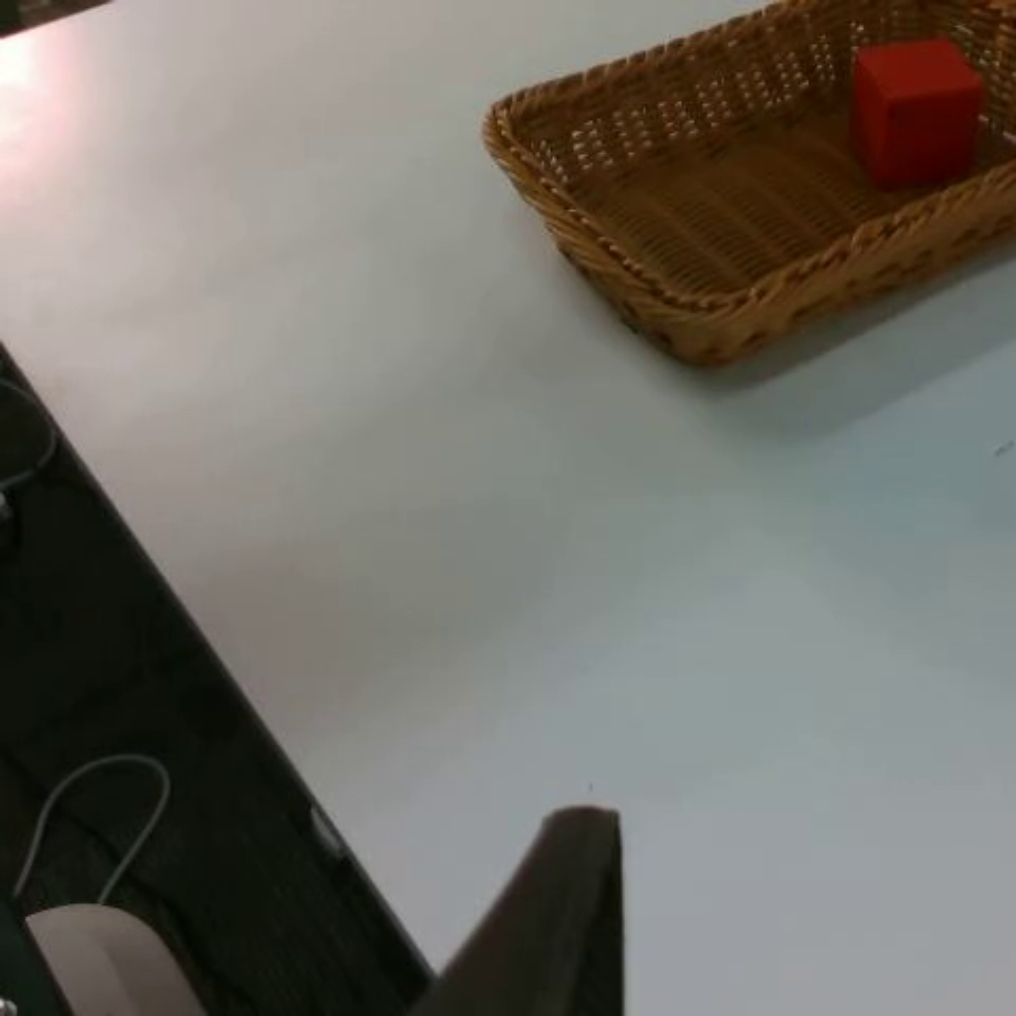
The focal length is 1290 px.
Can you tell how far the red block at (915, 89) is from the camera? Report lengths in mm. 617
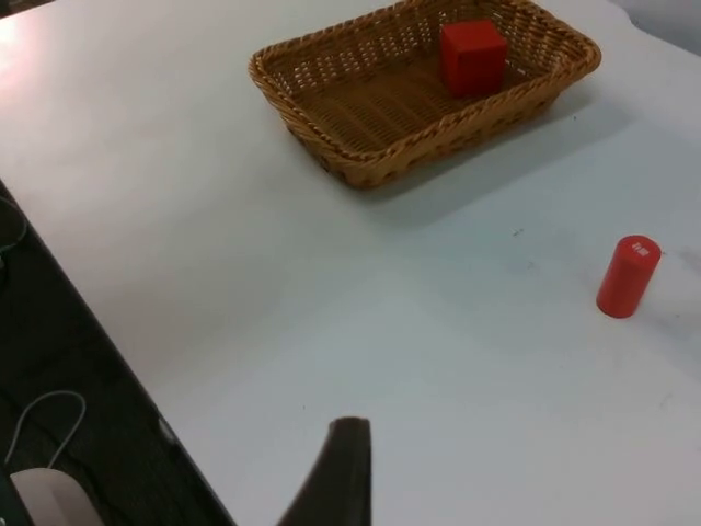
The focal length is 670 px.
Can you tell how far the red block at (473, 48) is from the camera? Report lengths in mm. 616
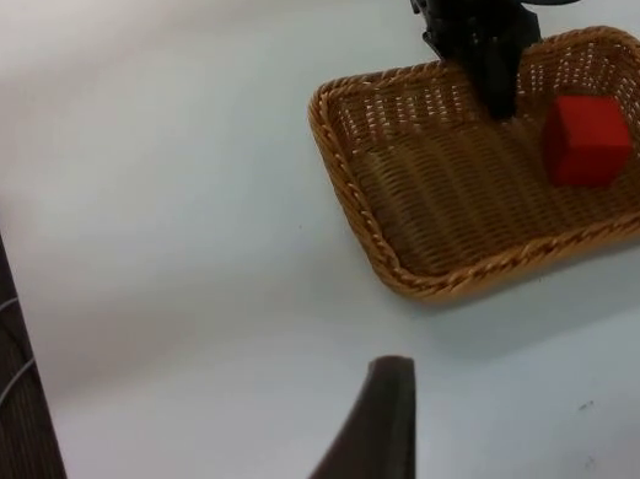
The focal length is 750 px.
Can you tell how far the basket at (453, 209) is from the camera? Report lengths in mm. 567
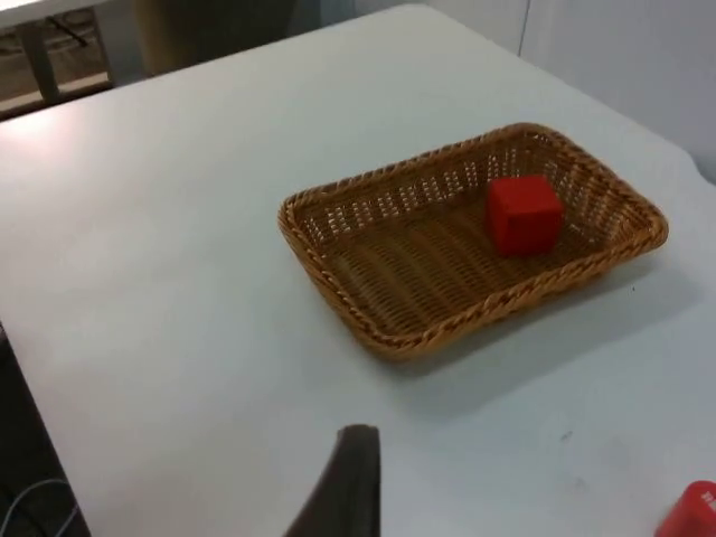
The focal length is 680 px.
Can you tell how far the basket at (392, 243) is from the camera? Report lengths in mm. 621
